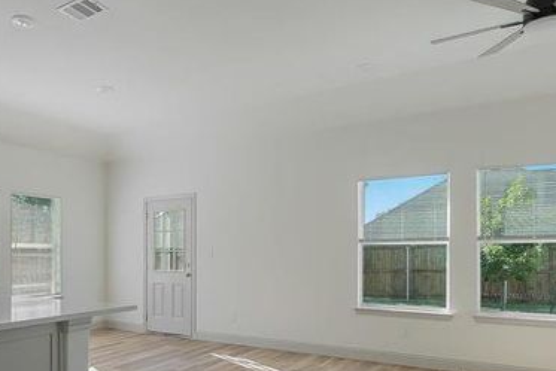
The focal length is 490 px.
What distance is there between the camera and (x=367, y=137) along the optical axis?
6.28m

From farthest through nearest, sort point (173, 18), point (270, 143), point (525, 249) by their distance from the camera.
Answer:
point (270, 143), point (525, 249), point (173, 18)

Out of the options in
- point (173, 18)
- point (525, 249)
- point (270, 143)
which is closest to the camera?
point (173, 18)

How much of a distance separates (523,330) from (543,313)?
0.81 feet

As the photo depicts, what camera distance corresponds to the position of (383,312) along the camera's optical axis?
5896 mm

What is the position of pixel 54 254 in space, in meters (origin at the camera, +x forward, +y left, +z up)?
(6.66, 3.34, -1.01)

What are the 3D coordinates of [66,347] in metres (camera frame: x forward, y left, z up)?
(2.11, 1.02, -0.78)

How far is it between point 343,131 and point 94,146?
11.5ft

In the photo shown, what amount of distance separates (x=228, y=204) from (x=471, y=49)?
10.6 ft

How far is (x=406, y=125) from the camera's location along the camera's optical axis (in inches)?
242

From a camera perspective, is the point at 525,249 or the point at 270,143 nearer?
the point at 525,249

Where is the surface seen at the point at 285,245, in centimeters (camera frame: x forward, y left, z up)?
(647, -1, -81)

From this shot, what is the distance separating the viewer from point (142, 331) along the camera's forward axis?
7.14m

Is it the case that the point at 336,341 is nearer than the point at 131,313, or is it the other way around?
the point at 336,341

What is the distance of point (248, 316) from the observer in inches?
256

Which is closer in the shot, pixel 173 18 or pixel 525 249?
pixel 173 18

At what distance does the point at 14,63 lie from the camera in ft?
13.4

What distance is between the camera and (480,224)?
5.80 meters

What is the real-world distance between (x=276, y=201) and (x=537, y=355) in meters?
3.14

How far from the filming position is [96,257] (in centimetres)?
737

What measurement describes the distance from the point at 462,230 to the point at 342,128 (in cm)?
174

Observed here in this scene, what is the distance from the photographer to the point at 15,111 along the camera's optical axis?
210 inches

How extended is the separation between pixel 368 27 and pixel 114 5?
196 centimetres
